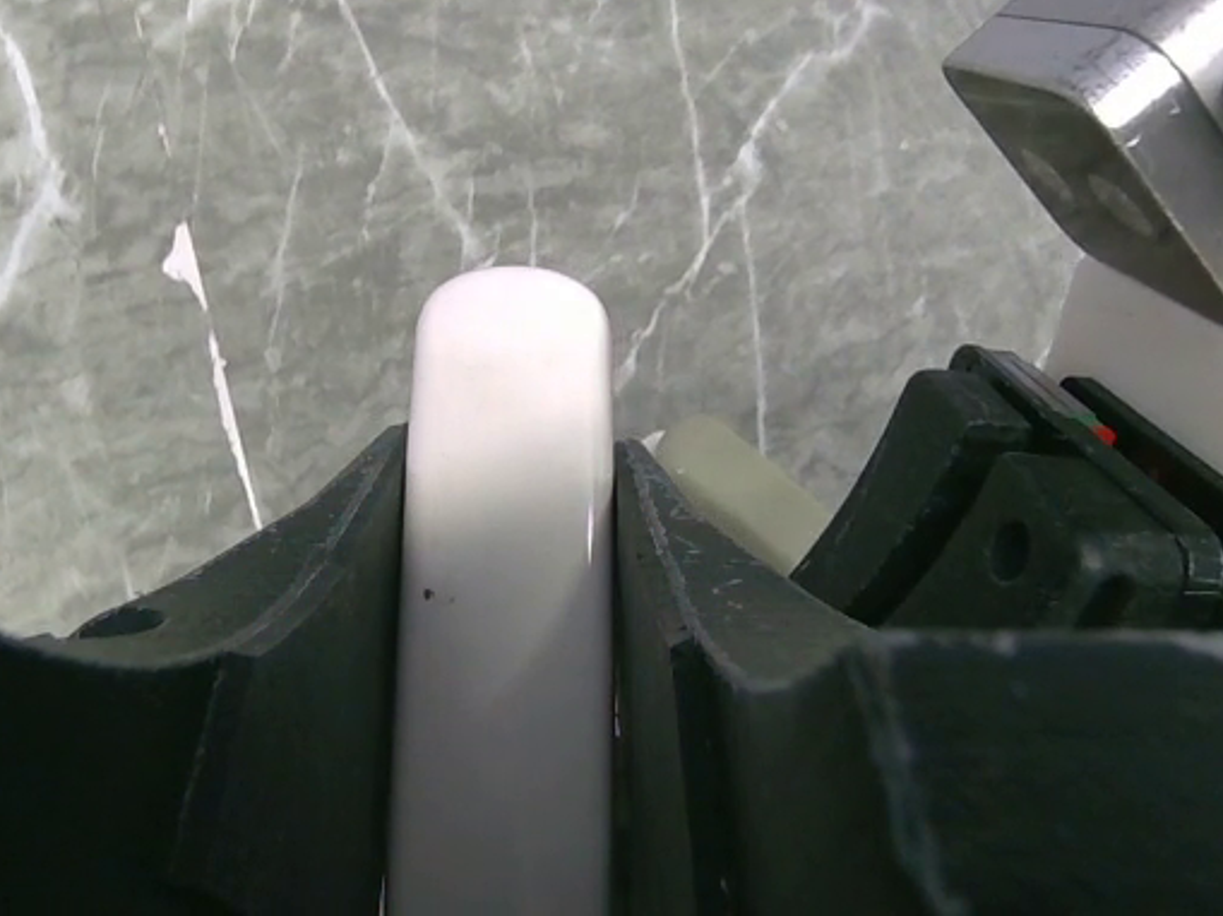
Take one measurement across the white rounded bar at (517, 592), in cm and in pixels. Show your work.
Actual size: about 2.6 cm
Edges: (401, 590), (607, 594)
Size in pixels = sqrt((607 - 401)^2 + (594 - 590)^2) = 206 px
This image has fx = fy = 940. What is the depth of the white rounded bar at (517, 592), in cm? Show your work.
Depth = focal length * actual size / size in pixels = 940 * 2.6 / 206 = 11.9 cm
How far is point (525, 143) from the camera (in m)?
0.349
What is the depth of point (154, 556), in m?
0.251
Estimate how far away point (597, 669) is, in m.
0.116
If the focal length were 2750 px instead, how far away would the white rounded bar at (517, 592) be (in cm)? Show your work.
Depth = focal length * actual size / size in pixels = 2750 * 2.6 / 206 = 34.7 cm
